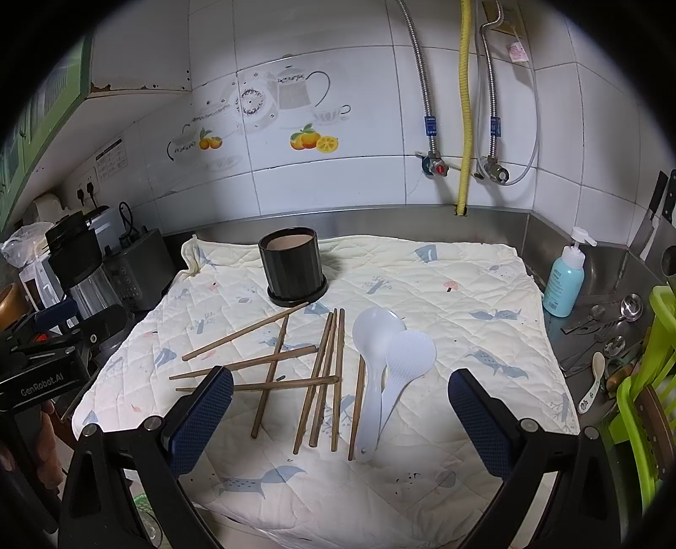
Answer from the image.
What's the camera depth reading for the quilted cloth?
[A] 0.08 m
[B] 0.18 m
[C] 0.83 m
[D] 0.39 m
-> B
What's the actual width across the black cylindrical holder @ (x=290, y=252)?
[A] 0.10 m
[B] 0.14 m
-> A
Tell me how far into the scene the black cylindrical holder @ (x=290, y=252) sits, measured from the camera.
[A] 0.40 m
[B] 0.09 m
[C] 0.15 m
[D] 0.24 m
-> A
